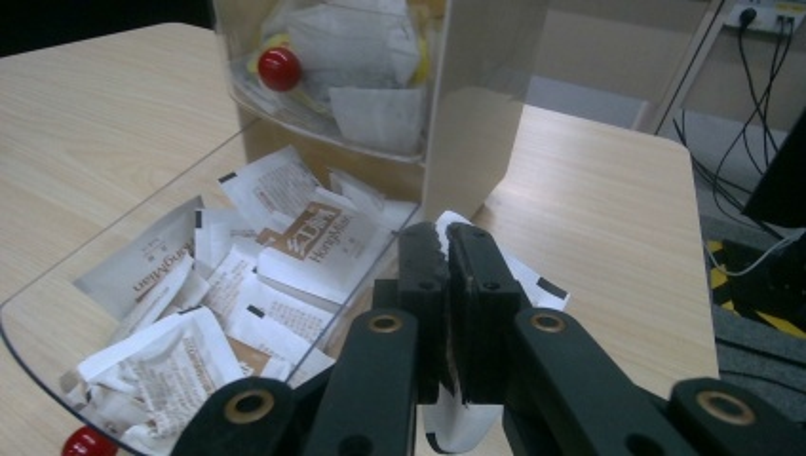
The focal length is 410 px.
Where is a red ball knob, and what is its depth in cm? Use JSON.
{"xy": [278, 61], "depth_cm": 16.3}
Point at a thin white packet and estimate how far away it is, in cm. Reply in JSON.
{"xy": [126, 274], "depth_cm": 19.8}
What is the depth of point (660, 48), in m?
1.31
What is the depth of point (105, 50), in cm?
54.2
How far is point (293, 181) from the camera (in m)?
0.24
